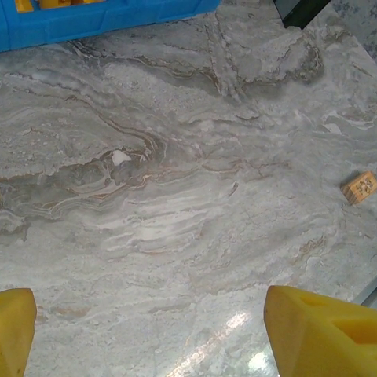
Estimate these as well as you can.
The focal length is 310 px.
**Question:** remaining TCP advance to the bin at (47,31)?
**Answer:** Looks like 30.2 cm.

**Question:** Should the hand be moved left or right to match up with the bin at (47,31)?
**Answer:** My answer: left.

